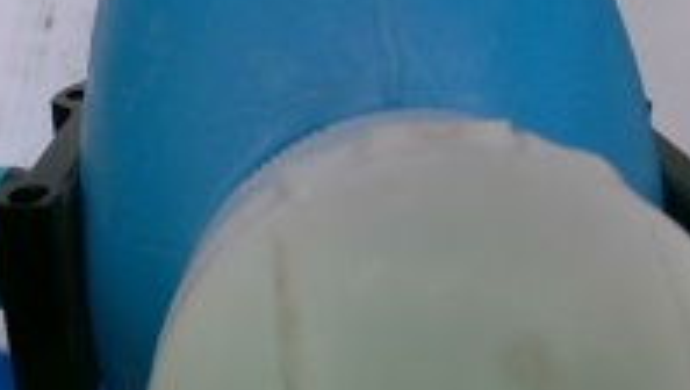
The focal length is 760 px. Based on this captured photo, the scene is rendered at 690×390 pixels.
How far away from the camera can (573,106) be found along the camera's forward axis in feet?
0.289

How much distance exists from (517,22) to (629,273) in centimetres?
3.4

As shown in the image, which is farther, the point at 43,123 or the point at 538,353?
the point at 43,123

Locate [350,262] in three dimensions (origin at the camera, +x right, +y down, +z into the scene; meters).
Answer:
(0.000, 0.005, 0.064)

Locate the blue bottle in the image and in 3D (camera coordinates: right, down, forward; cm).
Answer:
(374, 22), at (0.3, -1.9, 8.3)

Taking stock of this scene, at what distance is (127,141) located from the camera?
0.087 metres

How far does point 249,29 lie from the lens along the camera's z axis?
8.4 centimetres

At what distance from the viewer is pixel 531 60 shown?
0.284 feet

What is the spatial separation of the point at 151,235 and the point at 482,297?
3.9 centimetres

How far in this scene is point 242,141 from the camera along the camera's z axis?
0.267 feet

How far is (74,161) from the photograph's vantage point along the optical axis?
97 mm

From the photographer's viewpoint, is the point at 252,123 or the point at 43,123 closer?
the point at 252,123

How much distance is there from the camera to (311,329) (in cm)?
6.2

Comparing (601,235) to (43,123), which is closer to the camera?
(601,235)

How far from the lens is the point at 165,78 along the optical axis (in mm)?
85

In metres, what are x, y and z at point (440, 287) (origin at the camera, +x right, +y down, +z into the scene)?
(0.008, 0.007, 0.064)

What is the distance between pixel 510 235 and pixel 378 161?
0.013 metres

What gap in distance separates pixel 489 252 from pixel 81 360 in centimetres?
5.8
